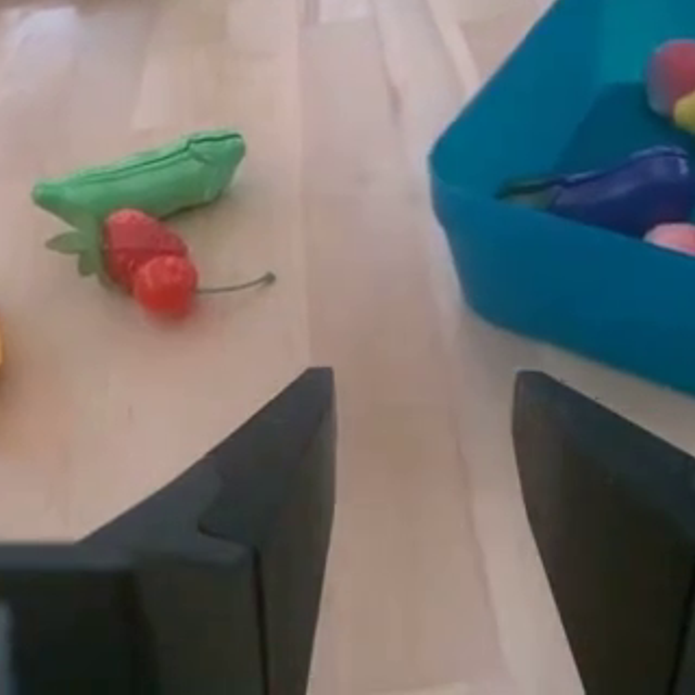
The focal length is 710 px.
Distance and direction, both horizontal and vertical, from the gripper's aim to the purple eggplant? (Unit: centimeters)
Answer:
Right: 8.9cm and up: 0.2cm
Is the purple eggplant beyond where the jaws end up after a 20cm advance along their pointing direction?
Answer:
No
